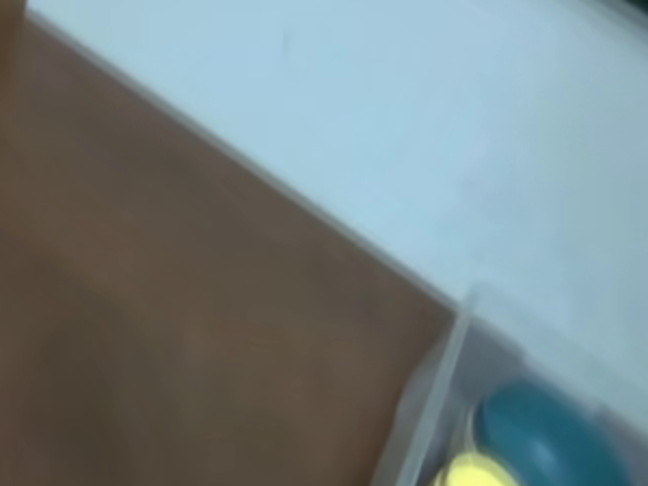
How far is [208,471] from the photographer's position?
0.573m

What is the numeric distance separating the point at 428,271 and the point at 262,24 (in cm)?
37.1

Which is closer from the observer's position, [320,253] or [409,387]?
[409,387]

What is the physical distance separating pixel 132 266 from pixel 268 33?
33.8cm

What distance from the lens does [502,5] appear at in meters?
0.766

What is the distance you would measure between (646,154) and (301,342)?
410 millimetres

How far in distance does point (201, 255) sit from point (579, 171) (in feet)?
1.391

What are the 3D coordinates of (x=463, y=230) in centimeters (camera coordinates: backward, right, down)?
(-89.6, 16.6, -1.4)

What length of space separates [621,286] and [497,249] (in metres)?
0.142

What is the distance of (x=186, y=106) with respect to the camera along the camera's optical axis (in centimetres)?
93.6

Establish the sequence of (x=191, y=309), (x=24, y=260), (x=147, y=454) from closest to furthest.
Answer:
(x=147, y=454)
(x=24, y=260)
(x=191, y=309)

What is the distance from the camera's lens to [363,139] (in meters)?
0.880

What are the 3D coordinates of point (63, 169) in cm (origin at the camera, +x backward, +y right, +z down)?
(-75.5, -29.0, -8.3)

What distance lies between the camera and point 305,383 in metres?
0.708

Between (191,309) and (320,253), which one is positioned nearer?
(191,309)

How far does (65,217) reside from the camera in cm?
70.4

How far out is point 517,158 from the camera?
83.6cm

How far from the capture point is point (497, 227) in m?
0.882

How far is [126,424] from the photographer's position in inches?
22.20

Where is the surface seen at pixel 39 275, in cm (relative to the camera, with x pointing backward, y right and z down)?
(-63.1, -26.8, 3.0)

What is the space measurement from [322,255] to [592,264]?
31.2 centimetres

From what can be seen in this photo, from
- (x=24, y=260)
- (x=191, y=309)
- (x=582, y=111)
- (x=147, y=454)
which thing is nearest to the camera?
(x=147, y=454)

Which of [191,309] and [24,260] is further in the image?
[191,309]
